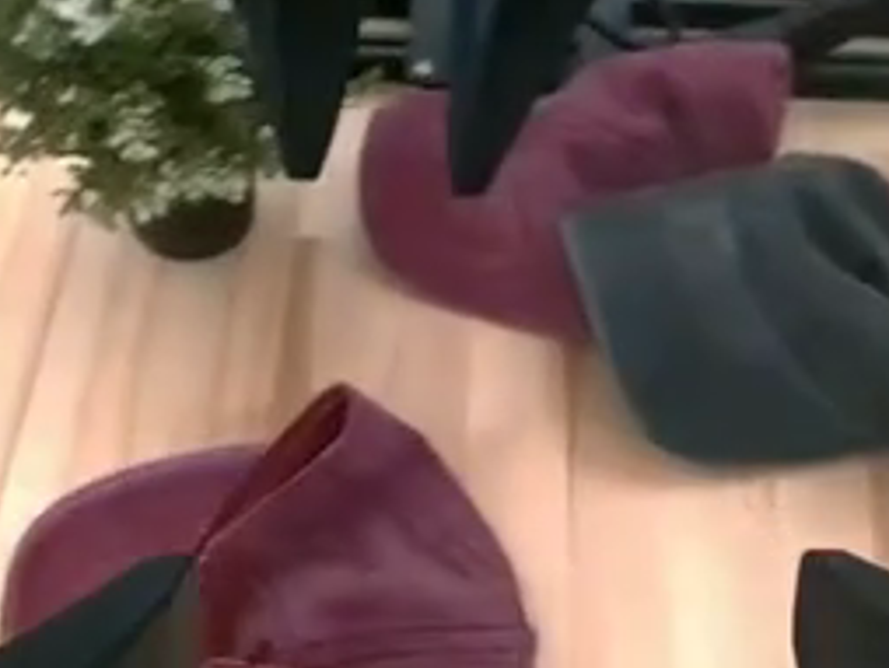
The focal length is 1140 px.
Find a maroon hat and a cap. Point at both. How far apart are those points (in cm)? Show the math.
Maroon hat: pixel (369, 641), depth ≈ 45.1 cm
Cap: pixel (796, 351), depth ≈ 49.8 cm
Gap in the image plane ≈ 22.1 cm
Depth gap = 49.8 − 45.1 = 4.7 cm
Distance = √(gap in the image plane² + depth gap²) = √(22.1² + 4.7²) = 22.6 cm
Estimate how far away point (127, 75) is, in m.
0.440
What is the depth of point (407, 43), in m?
0.641
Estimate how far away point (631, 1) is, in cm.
65.2
